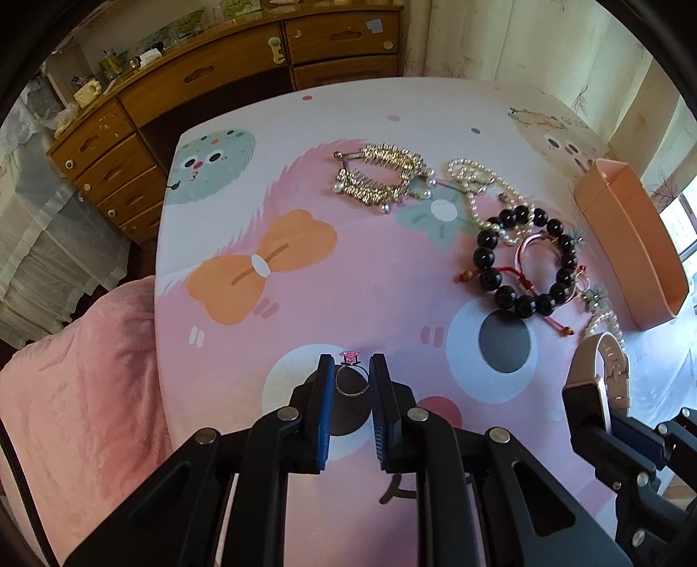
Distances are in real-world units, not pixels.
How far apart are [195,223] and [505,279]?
0.25 meters

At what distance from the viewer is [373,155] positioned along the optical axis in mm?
206

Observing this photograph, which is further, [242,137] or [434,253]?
[242,137]

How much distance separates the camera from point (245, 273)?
6.88 inches

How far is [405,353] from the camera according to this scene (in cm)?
15.1

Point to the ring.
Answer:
[351, 380]

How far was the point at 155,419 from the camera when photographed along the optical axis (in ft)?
0.95

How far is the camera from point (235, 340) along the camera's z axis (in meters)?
0.16

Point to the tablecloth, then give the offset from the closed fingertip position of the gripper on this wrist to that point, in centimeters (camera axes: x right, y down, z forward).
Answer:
(304, 305), offset (-2.6, -2.9, 3.4)

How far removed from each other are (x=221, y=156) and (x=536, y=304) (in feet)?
0.99

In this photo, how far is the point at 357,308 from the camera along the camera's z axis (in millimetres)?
162

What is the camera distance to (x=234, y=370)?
0.498ft

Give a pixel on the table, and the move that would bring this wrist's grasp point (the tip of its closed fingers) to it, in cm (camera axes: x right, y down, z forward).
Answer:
(226, 367), offset (-7.6, 1.0, 2.2)

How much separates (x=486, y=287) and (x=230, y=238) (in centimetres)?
18.5

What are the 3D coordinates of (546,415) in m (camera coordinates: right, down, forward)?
(0.132, 0.079, 0.128)

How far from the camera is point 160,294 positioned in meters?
0.17

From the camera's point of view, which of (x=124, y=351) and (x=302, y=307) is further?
(x=124, y=351)

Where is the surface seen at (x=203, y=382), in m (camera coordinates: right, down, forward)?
(-0.093, 0.056, 0.150)

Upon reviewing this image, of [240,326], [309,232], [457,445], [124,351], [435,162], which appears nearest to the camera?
[457,445]

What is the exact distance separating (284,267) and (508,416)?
0.17 metres
